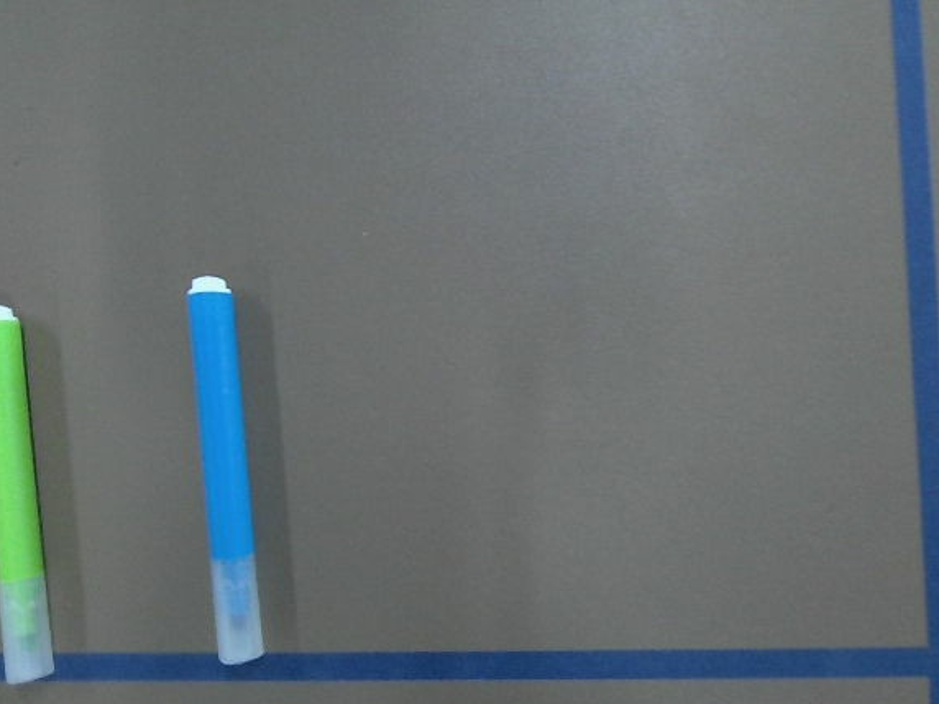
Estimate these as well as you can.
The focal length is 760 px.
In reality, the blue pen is 1.5 centimeters wide.
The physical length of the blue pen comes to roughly 13.6 centimeters.
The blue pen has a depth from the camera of 26.6 centimeters.
